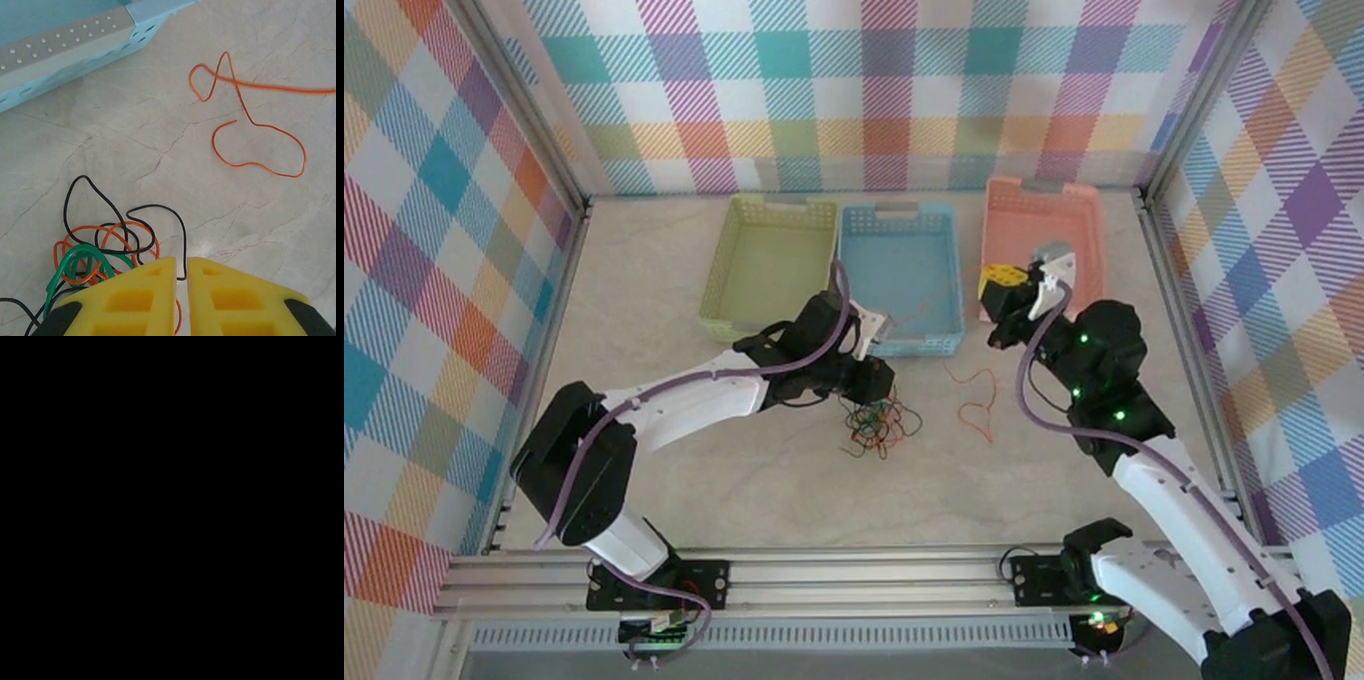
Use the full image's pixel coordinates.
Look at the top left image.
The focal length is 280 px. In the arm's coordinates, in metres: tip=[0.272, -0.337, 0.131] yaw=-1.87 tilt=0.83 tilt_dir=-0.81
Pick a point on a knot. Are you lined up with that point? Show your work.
Knot: at (99, 258)
Going straight down, the gripper lands at: (107, 254)
Error right in the picture ≈ -0.008 m
Error up in the picture ≈ -0.001 m
Picture right, in the arm's axes = (cos(yaw), sin(yaw)) = (cos(-1.87), sin(-1.87)) = (-0.295, -0.956)
Picture up, in the arm's axes = (-sin(yaw), cos(yaw)) = (0.956, -0.295)
Move = error right × picture right + error up × picture up = -0.008 × (-0.295, -0.956) + (-0.001) × (0.956, -0.295) = (0.001, 0.008) m
Goal = tip + move = (0.272, -0.337) + (0.001, 0.008) = (0.273, -0.329) m
Length of the move = √(0.001² + 0.008²) = 0.008 m
Lined up (within 0.02 m)? 0.008 < 0.02, so yes
